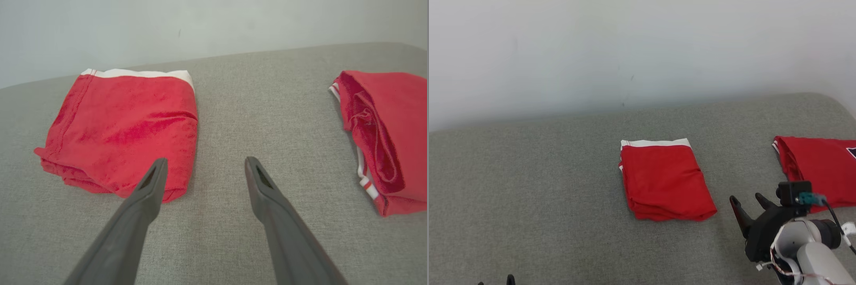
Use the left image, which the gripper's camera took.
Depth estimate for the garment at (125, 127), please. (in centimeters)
20.9cm
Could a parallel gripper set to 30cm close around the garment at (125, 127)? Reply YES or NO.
YES
